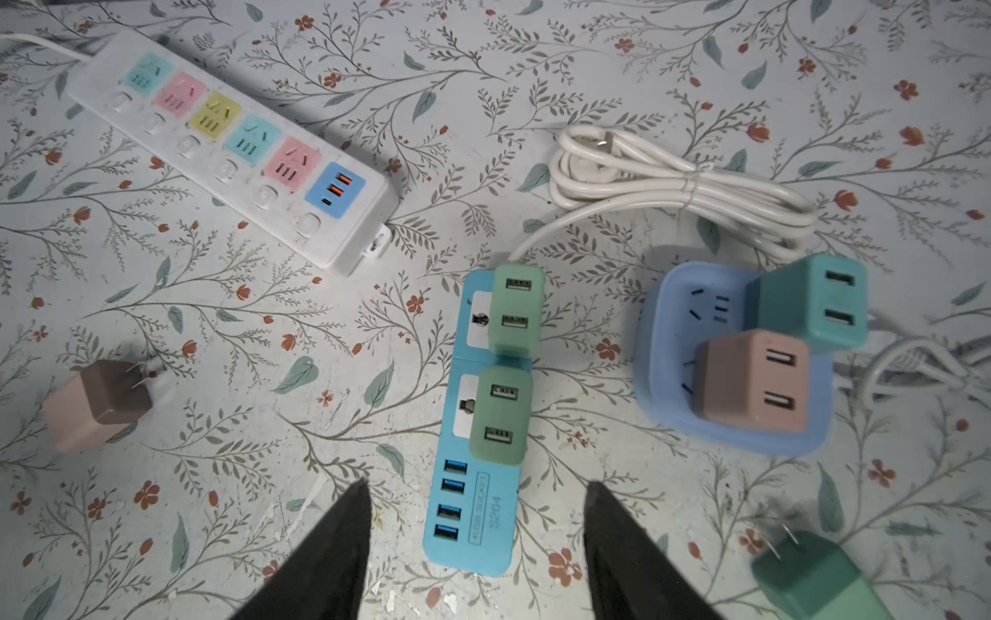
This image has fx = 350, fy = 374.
Which is positioned farther from the gripper's fingertips, the pale blue square socket or the loose green plug @ (814,580)?
A. the pale blue square socket
B. the loose green plug
B. the loose green plug

From the camera's view, is my hand to the right of the teal plug @ (809,300)?
A. Yes
B. No
B. No

Can you tell me whether the gripper should move up or down in the image to get away from the teal plug @ (809,300)?
A. down
B. up
A. down

With this view, which vertical direction should the gripper go to line up with the blue power strip?
A. up
B. down
B. down

From the camera's view, to reach the loose green plug @ (814,580), which way must the blue power strip travel horizontally?
A. right
B. left
A. right

Would a 3 inches forward shift leave the gripper's fingertips beyond the blue power strip?
A. Yes
B. No
A. Yes

